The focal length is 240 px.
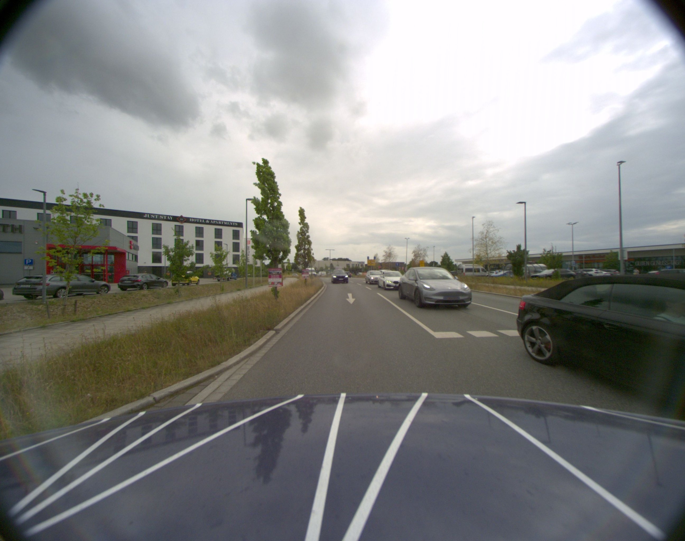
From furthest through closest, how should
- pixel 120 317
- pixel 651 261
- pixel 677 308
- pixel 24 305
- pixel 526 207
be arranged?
pixel 651 261 → pixel 526 207 → pixel 24 305 → pixel 120 317 → pixel 677 308

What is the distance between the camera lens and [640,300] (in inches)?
103

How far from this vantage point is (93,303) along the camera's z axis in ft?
47.7

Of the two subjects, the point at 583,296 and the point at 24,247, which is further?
the point at 24,247

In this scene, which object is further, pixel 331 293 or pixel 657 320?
pixel 331 293

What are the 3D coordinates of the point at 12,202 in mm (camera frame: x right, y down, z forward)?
(-58830, -12503, 42719)

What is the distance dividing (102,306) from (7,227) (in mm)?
21418

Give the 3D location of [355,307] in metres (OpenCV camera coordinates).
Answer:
(0.49, 1.51, 10.66)

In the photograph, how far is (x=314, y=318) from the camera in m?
8.40

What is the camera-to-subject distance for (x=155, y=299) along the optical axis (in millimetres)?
18966

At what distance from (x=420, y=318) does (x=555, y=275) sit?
27270mm

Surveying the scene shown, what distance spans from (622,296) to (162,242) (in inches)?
2675

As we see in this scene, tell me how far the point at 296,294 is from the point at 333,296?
2552mm

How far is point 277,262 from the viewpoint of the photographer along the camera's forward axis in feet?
36.5

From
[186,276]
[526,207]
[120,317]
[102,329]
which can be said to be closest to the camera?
[102,329]

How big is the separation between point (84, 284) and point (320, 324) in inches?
711

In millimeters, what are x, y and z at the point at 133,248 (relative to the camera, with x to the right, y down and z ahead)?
(-33299, -3901, 38093)

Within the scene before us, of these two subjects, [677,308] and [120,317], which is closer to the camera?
[677,308]

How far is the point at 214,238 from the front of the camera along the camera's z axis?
5949cm

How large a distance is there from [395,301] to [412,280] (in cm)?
265

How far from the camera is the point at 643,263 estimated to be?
51.5 m

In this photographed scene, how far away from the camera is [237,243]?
205ft

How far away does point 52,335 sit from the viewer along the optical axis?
5.88 meters
